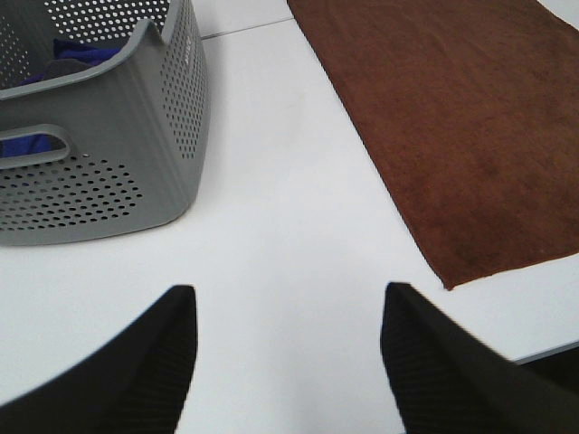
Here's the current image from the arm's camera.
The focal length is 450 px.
Give me the range from the camera to point (x=513, y=90). -> 53.5cm.
From where this photo was taken, how far away is point (x=569, y=398)? -> 6.9cm.
Camera-to-point (x=90, y=215) range? -> 42.3cm.
Which is nearest the camera out of point (x=216, y=349) and point (x=438, y=149)? -> Point (x=216, y=349).
camera to point (x=128, y=99) distance pls -> 34.1cm.
depth of point (x=352, y=23) -> 67.5cm.
